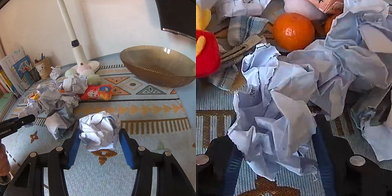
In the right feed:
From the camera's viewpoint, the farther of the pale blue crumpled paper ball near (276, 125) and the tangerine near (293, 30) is the tangerine.
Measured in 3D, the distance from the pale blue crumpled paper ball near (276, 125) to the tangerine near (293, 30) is 0.12 m.
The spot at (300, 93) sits 0.11 m from the camera.
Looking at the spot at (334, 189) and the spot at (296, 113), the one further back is the spot at (296, 113).
